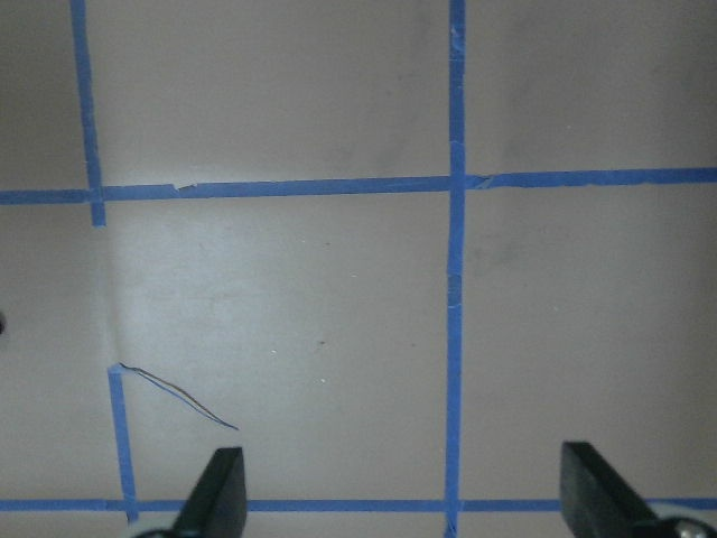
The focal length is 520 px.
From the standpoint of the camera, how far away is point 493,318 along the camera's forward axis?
36.4cm

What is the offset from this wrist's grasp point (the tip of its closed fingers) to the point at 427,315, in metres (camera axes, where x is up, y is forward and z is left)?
(0.025, 0.206, -0.035)

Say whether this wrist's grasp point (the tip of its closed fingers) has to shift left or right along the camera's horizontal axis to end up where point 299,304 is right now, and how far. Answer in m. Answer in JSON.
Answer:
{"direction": "left", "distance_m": 0.055}

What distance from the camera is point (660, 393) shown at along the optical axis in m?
0.370

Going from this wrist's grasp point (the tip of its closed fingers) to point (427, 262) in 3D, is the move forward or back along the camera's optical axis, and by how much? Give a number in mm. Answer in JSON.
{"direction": "forward", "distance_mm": 199}

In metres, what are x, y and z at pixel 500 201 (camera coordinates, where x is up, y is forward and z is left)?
(0.045, 0.349, -0.093)

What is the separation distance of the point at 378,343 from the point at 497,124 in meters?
0.169

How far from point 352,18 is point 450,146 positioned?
0.102 metres

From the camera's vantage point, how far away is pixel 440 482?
1.281ft

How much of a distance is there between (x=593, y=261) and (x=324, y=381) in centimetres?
20.5

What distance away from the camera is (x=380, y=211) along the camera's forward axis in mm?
353

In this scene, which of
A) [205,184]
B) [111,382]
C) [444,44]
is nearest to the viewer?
[444,44]

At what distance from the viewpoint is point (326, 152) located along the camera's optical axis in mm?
347

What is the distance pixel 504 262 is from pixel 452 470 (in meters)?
0.160

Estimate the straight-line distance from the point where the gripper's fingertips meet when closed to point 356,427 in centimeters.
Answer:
23.3

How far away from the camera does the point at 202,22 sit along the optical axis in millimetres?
335

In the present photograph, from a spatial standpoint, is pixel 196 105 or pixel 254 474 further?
pixel 254 474

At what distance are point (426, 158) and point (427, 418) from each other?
18.6 centimetres

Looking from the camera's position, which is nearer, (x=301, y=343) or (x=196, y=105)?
(x=196, y=105)

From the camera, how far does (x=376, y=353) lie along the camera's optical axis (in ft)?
1.223

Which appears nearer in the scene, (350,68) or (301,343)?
(350,68)

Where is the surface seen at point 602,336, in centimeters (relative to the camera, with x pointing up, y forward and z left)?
(-4.7, 36.3, -16.8)

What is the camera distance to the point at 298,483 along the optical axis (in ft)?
1.298

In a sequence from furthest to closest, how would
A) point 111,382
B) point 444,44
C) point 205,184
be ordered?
point 111,382, point 205,184, point 444,44

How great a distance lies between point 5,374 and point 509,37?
1.408 feet

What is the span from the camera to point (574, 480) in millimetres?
135

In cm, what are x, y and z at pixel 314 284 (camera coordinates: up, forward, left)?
(-1.1, 36.5, 3.3)
